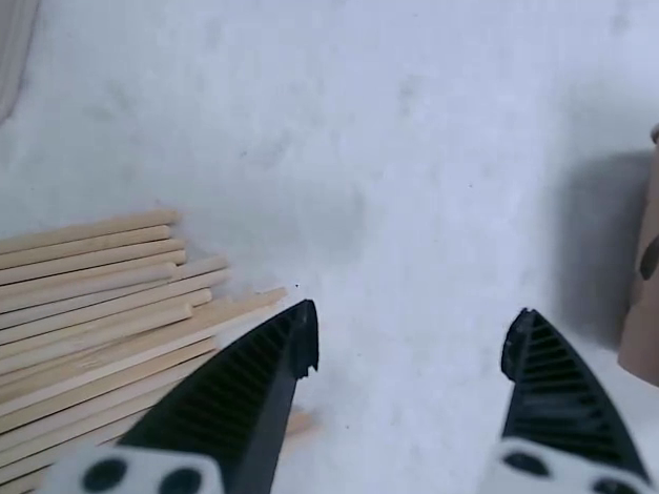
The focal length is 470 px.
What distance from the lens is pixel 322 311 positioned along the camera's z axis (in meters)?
0.190

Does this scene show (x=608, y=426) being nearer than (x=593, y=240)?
Yes

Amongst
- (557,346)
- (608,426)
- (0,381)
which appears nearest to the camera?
(608,426)

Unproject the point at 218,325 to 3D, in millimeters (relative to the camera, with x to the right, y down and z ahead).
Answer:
(-41, 29, 176)

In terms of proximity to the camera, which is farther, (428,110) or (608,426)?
(428,110)

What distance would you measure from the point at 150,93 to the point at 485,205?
0.467 feet

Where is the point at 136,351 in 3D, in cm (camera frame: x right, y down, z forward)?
(-6.9, 3.7, 17.1)

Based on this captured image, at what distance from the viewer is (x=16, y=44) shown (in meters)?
0.189

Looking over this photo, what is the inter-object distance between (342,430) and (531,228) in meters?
0.113

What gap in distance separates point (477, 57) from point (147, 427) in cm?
18.5

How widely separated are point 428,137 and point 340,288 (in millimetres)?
72

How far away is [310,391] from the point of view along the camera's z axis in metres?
0.188

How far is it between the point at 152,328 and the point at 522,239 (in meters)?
0.150

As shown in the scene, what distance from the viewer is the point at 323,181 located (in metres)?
0.192

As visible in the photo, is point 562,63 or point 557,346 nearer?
point 557,346

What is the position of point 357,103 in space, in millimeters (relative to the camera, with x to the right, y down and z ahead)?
(12, -59, 195)

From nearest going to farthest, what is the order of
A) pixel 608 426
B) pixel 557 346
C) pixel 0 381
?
1. pixel 608 426
2. pixel 557 346
3. pixel 0 381

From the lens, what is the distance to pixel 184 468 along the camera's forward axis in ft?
0.246

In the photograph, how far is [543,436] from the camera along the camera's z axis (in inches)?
3.26

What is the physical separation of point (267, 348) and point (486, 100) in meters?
0.145

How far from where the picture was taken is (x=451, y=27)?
198 millimetres

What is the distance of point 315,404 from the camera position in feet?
0.617

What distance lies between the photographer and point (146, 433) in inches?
3.29
